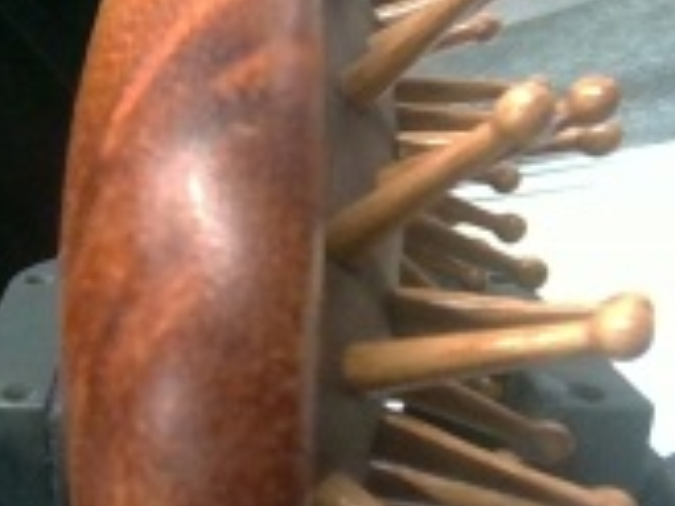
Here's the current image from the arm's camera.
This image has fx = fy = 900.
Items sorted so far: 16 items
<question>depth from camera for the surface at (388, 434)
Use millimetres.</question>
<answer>about 81 mm</answer>
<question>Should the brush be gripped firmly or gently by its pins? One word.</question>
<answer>Gently</answer>
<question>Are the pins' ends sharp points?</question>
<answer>No, the pins end in rounded ball tips.</answer>
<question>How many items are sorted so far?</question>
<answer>16 items have been sorted so far.</answer>
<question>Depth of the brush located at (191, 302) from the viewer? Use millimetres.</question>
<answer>about 61 mm</answer>
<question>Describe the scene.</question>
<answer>A wooden brush with a glossy reddish-brown back fills much of the close-up view. Its light brown pins stick out to the right, with dark grey parts behind it. The background is black on the left and bright white and grey on the right.</answer>
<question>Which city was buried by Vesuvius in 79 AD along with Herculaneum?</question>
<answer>Pompeii was buried along with Herculaneum.</answer>
